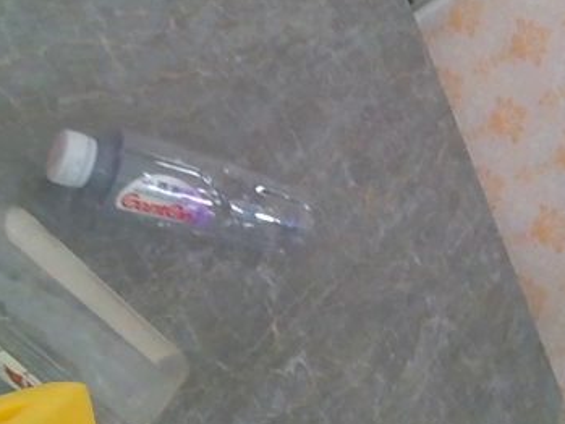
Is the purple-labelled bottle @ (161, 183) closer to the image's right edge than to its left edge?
No
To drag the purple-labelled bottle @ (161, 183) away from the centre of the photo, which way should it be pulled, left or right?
Left
